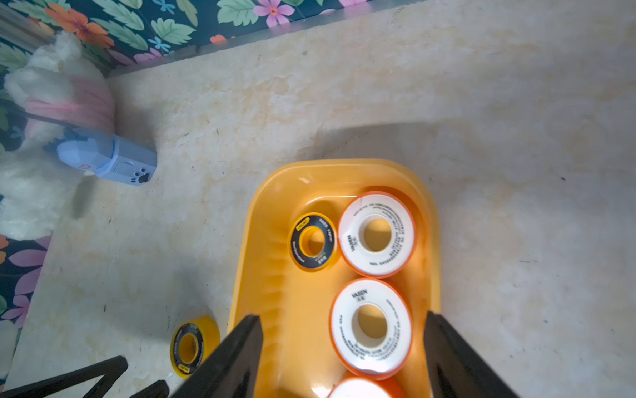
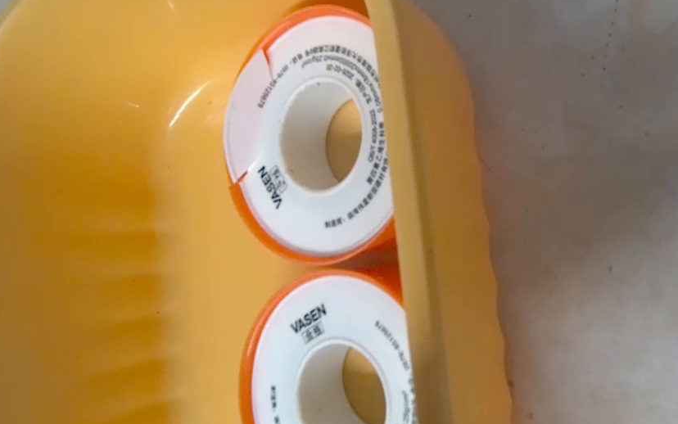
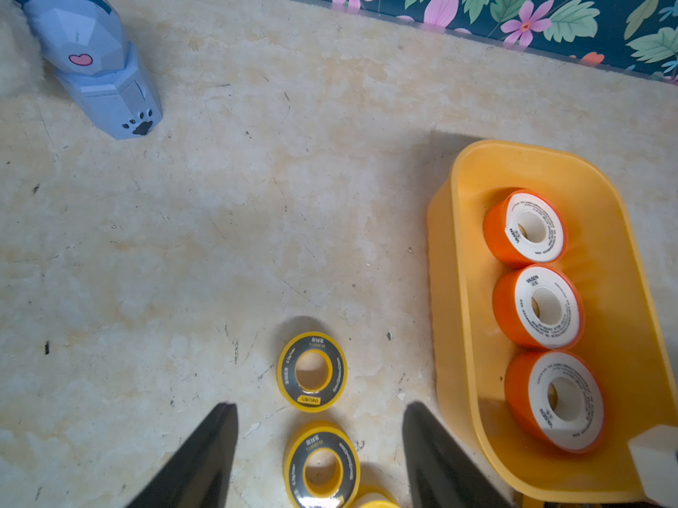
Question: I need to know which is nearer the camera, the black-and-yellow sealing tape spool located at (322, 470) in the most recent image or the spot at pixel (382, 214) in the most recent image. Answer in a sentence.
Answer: Depth-wise, of the black-and-yellow sealing tape spool located at (322, 470) in the most recent image and the spot at pixel (382, 214) in the most recent image, the nearer is the black-and-yellow sealing tape spool located at (322, 470) in the most recent image.

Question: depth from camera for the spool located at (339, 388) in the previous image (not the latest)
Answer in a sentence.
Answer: The camera is separated from the spool located at (339, 388) in the previous image (not the latest) by 7.1 inches.

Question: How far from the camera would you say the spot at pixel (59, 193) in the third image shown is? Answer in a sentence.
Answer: From the lens, the spot at pixel (59, 193) in the third image shown is about 9.1 inches away.

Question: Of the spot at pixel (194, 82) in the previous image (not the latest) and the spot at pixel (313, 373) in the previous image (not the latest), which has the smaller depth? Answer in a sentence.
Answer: In the depth comparison of the spot at pixel (194, 82) in the previous image (not the latest) and the spot at pixel (313, 373) in the previous image (not the latest), the closer one is the spot at pixel (313, 373) in the previous image (not the latest).

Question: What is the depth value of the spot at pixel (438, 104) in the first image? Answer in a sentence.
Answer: The range from the camera to the spot at pixel (438, 104) in the first image is 9.4 inches.

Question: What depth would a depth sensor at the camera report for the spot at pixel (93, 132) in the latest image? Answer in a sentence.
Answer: The range from the camera to the spot at pixel (93, 132) in the latest image is 9.9 inches.

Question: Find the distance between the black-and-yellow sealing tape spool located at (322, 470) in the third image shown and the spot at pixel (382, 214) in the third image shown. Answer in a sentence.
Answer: The straight-line distance between the black-and-yellow sealing tape spool located at (322, 470) in the third image shown and the spot at pixel (382, 214) in the third image shown is 8.3 inches.

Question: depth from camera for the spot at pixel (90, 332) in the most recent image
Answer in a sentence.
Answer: The distance between the lens and the spot at pixel (90, 332) in the most recent image is 8.2 inches.

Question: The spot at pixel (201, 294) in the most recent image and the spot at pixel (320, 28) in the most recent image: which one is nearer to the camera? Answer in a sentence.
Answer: From the camera's viewpoint, the closer of the spot at pixel (201, 294) in the most recent image and the spot at pixel (320, 28) in the most recent image is the spot at pixel (201, 294) in the most recent image.

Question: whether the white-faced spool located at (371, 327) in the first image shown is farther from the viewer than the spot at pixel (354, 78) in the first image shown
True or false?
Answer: False.

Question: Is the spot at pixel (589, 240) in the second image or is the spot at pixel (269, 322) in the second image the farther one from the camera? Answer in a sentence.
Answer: Ranking the spot at pixel (589, 240) in the second image and the spot at pixel (269, 322) in the second image by depth, the farther comes out as the spot at pixel (269, 322) in the second image.

